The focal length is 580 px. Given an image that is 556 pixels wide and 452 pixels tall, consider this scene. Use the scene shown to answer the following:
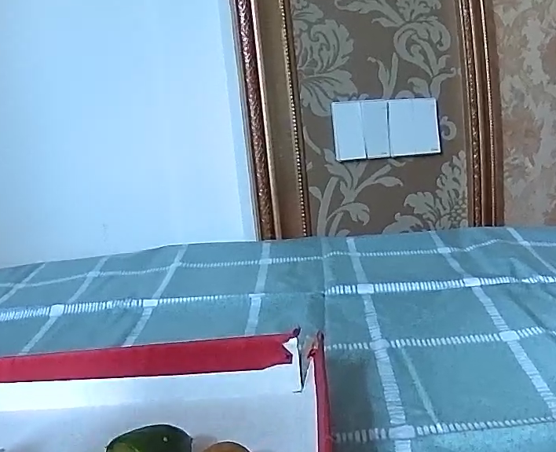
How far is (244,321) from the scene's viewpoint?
0.434 metres

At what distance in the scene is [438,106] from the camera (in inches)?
35.35

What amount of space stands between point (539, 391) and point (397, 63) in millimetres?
667

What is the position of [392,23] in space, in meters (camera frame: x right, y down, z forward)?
(0.173, -0.315, 0.858)

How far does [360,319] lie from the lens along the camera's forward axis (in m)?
0.416

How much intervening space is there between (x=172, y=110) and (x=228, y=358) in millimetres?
644

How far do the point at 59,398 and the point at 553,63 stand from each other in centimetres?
101.9

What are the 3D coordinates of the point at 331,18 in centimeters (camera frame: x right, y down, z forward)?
(7.8, -31.1, 83.4)

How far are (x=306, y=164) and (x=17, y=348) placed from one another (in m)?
0.537

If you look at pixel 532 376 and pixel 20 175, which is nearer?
pixel 532 376

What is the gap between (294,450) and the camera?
0.263 m

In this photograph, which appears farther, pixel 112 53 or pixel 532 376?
pixel 112 53

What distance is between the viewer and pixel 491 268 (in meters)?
0.496

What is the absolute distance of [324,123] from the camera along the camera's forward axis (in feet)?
2.820

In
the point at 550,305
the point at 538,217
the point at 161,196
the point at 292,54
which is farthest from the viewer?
the point at 538,217

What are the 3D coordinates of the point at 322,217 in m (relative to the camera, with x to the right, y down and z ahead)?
(0.066, -0.014, 0.885)

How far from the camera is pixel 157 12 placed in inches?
33.87

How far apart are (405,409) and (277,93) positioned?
23.97 inches

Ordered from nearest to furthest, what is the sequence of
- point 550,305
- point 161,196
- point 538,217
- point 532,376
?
1. point 532,376
2. point 550,305
3. point 161,196
4. point 538,217

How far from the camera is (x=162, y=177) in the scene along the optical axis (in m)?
0.908

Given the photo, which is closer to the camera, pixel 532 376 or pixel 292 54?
pixel 532 376

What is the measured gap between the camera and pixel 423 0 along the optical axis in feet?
2.830

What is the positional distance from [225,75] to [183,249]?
368 millimetres
